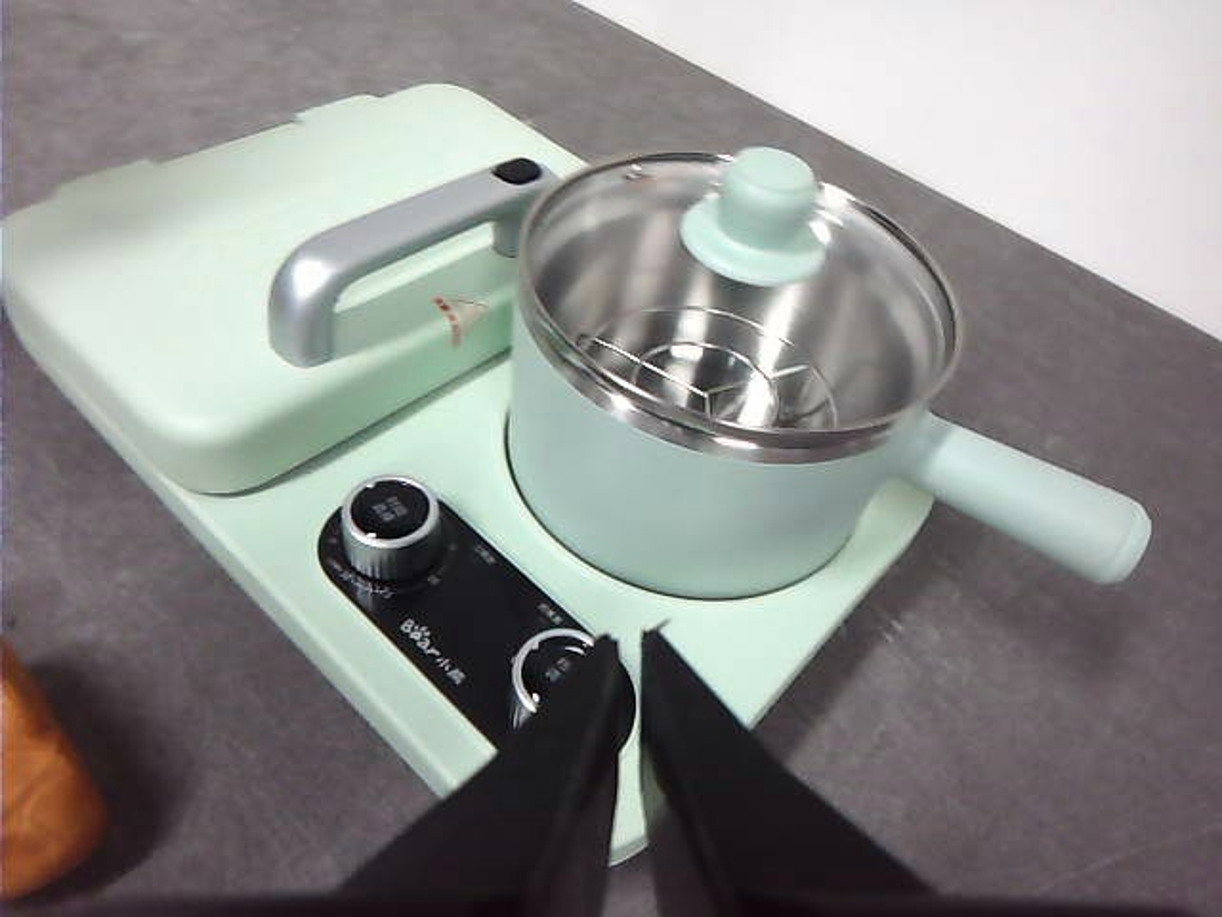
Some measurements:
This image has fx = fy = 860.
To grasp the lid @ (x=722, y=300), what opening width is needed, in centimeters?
My estimate is 9.9 cm.
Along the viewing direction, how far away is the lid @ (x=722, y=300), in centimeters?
Depth: 37.0 cm.
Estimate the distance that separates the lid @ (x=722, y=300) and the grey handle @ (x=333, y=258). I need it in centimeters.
Roughly 15.9 cm.
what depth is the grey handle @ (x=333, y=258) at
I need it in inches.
Somewhere near 12.0 in.
